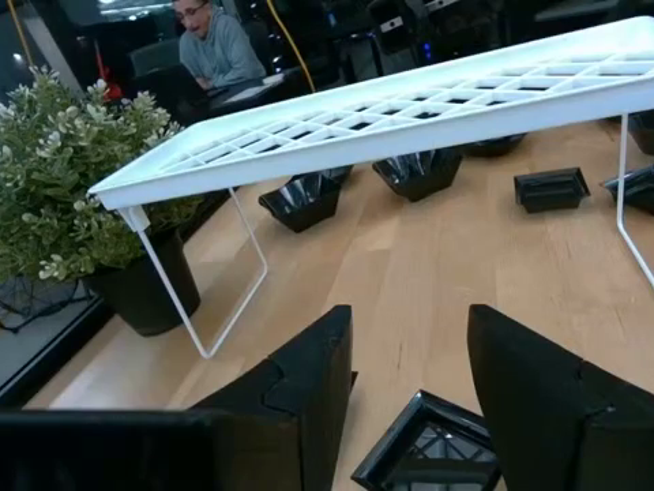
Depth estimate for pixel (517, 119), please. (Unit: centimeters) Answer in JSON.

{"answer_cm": 19.2}

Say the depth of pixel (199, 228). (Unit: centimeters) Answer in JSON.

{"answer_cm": 61.8}

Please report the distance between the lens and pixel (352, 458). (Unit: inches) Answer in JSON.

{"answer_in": 9.4}

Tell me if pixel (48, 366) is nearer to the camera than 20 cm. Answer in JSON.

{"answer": false}

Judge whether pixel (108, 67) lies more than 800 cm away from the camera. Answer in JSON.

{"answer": false}

